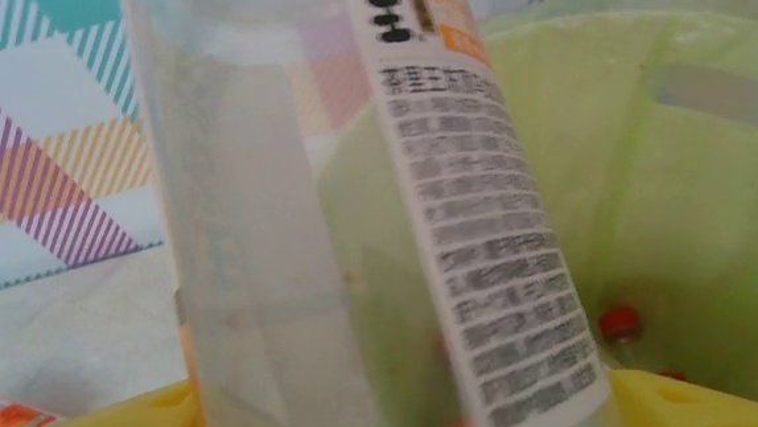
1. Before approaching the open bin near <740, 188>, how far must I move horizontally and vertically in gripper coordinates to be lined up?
17.4cm to the right, then 4.5cm down
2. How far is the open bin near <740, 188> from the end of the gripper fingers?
26.1cm
